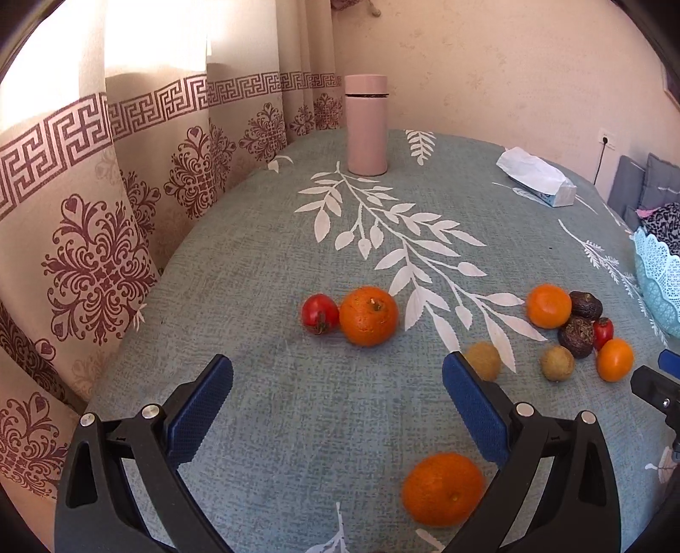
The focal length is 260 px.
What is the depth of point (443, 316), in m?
0.185
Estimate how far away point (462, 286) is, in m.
0.207
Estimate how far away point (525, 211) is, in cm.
29.9
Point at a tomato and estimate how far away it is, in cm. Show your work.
Position in the image: (319, 314)
Edges: (315, 294), (323, 333)
Apparent size = √((323 − 315)² + (333 − 294)²) = 40 px
Real size ≈ 2.6 cm
Depth = focal length × real size / apparent size = 260 × 2.6 / 40 = 16.9 cm
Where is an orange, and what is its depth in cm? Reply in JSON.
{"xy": [369, 315], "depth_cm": 15.6}
